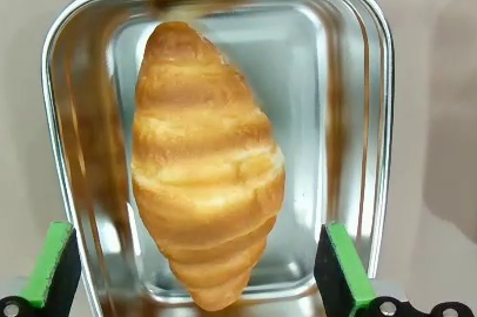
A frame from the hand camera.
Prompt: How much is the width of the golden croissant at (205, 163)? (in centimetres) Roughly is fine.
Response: 7 cm wide.

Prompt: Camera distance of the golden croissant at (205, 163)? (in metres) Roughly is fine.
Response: The camera is 0.17 m from the golden croissant at (205, 163).

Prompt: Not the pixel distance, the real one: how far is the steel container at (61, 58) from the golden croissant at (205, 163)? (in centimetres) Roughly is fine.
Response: Around 7 cm.

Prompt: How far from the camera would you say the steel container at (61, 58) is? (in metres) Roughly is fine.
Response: Around 0.15 m.

